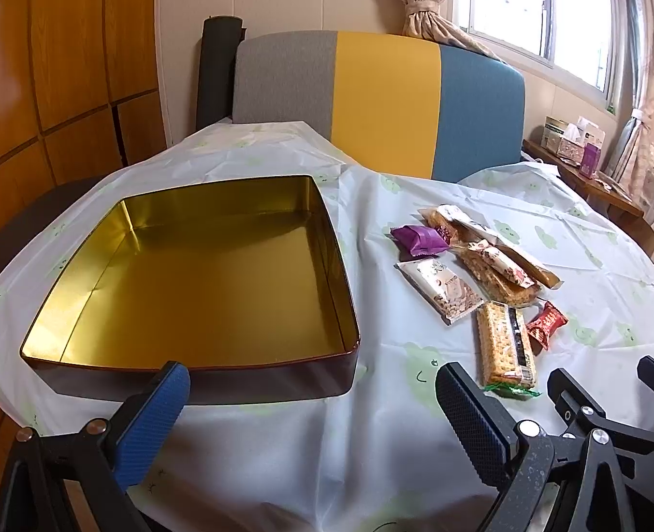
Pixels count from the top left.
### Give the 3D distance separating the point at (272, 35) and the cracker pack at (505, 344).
116.3 centimeters

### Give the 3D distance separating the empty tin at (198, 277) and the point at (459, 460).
28.9 centimeters

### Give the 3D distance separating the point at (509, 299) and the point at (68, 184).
98.9 centimeters

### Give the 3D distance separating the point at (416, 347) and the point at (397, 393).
4.7 centimeters

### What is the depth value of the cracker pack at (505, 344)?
21.7 centimeters

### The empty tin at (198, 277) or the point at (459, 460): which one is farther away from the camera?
the empty tin at (198, 277)

